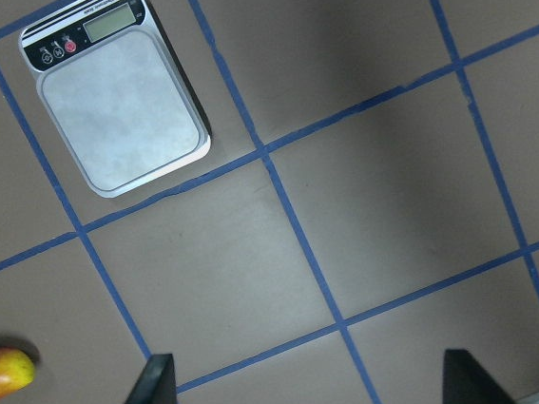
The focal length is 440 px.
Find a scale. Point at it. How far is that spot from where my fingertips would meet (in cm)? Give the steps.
Where the fingertips would meet: pixel (305, 361), depth ≈ 16.0 cm
Scale: pixel (118, 96), depth ≈ 47.2 cm
Ahead = object depth − fingertip depth = 47.2 − 16.0 = 31.2 cm
Right of the fingertips ≈ -17.6 cm
Down from the fingertips ≈ -17.2 cm
Total distance = √(ahead² + right² + down²) = √(31.2² + (-17.6)² + (-17.2)²) = 39.7 cm
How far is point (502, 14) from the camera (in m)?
0.486
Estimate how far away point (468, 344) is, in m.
0.555
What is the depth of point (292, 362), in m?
0.564
